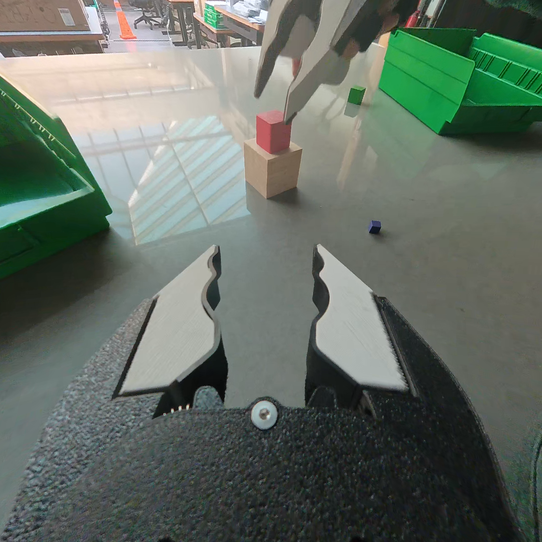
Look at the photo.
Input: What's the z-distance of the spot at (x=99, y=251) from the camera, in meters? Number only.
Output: 0.226
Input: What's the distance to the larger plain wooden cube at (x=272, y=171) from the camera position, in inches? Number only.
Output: 10.4
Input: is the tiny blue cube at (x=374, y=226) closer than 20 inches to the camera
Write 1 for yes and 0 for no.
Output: 1
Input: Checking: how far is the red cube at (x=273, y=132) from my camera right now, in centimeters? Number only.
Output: 24.0
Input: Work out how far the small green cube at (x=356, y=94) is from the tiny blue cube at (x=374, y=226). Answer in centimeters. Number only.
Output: 40.5
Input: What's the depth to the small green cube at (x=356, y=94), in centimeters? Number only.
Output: 48.3
